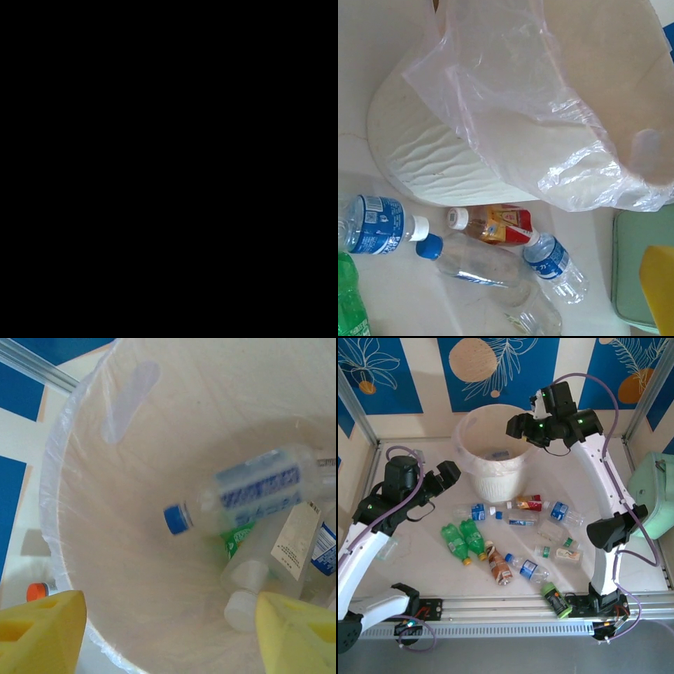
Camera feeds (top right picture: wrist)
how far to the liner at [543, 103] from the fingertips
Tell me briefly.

The Euclidean distance from the gripper fingertips to the liner at [543, 103] is 0.107 meters.

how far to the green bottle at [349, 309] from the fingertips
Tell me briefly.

The Euclidean distance from the gripper fingertips to the green bottle at [349, 309] is 0.263 meters.

